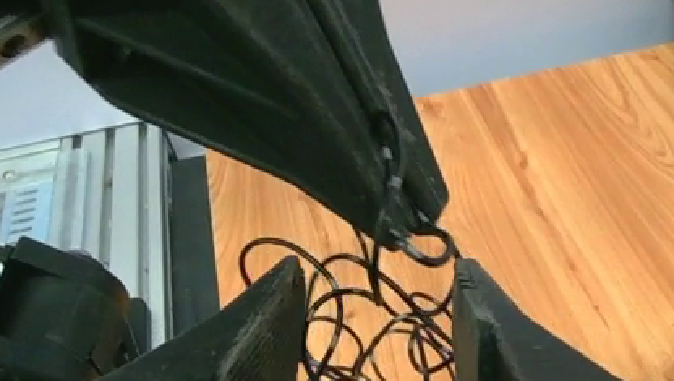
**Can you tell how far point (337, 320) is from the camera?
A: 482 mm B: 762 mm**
A: 482 mm

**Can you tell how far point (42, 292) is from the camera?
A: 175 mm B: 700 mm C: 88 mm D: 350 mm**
D: 350 mm

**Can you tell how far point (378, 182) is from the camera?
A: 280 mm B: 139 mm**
B: 139 mm

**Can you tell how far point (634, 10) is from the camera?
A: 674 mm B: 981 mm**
A: 674 mm

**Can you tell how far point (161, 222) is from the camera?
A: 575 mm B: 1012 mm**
A: 575 mm

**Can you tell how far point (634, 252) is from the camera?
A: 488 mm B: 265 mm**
A: 488 mm

